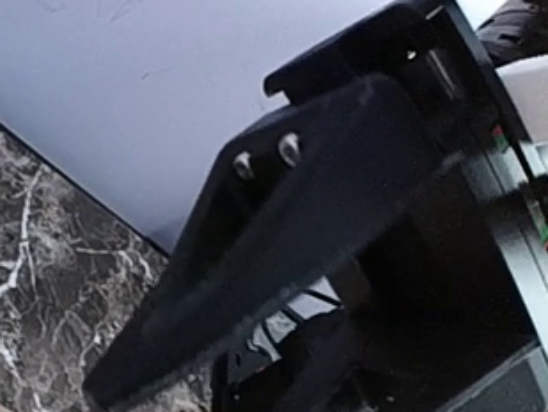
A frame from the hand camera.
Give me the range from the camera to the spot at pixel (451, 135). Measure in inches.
About 4.4 inches.
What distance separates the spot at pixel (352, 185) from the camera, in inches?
About 4.1 inches.
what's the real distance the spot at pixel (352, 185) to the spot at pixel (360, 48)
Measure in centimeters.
About 3.8 centimeters.
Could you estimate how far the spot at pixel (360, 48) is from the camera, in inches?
About 5.0 inches.
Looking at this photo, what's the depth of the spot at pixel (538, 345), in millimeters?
About 120 millimeters.
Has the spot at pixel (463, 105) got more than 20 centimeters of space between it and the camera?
No.
